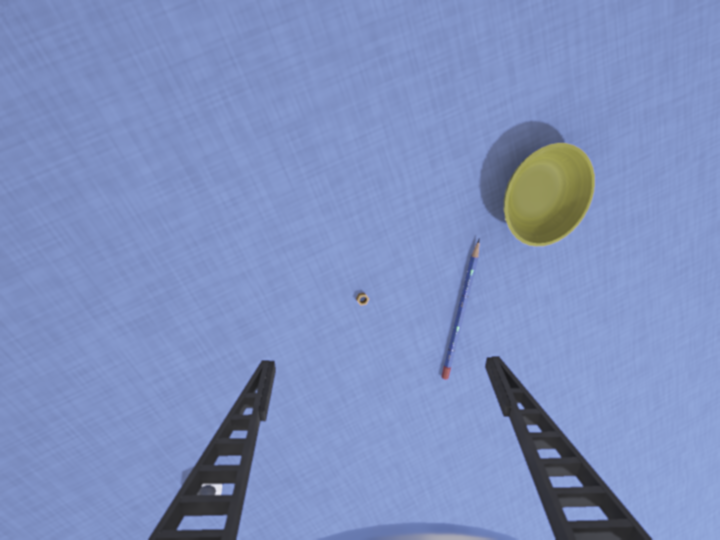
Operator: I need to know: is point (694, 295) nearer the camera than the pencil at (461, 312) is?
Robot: No
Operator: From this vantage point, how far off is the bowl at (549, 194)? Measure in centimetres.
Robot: 39.3
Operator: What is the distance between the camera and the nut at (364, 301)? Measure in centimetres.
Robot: 38.2
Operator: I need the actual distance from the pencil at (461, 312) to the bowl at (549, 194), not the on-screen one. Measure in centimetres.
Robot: 13.0
